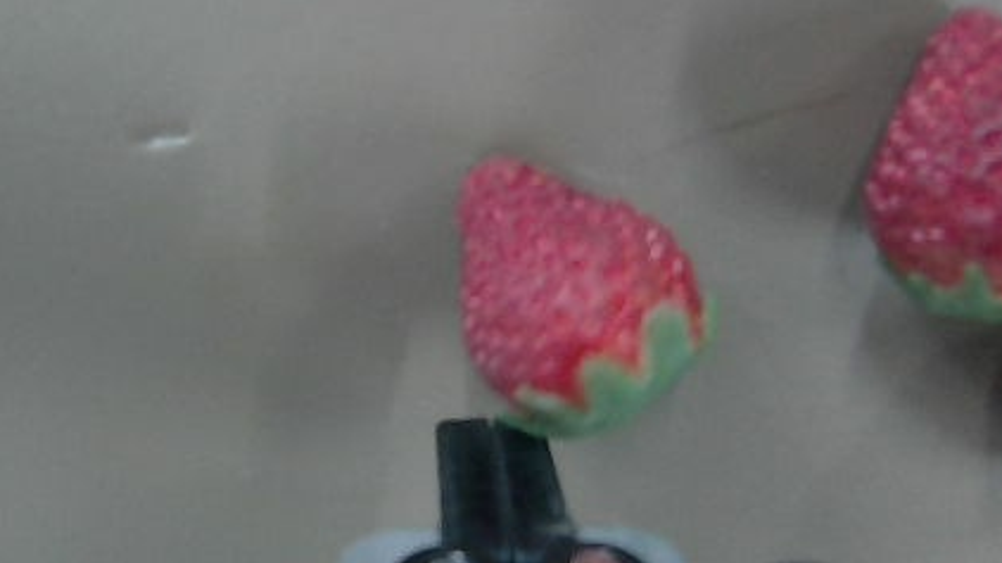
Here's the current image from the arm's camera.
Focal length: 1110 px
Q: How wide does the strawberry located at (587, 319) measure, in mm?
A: approximately 29 millimetres
